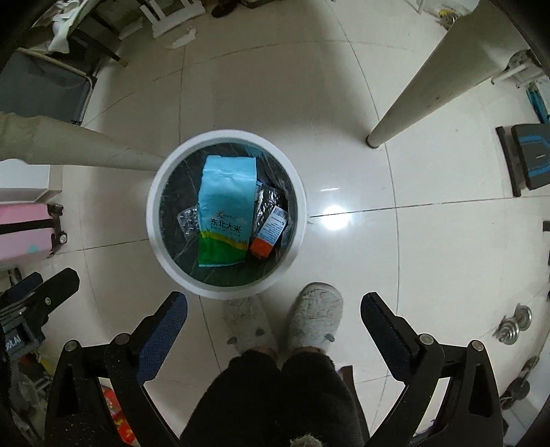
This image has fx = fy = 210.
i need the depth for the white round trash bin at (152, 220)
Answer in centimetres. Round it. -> 30 centimetres
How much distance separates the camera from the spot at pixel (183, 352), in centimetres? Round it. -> 62 centimetres
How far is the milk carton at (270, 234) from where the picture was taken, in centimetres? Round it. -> 34 centimetres
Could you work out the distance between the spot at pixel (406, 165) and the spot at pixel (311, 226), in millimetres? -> 324 millimetres
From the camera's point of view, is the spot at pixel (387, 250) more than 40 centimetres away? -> yes
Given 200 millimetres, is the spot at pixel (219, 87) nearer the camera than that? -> no
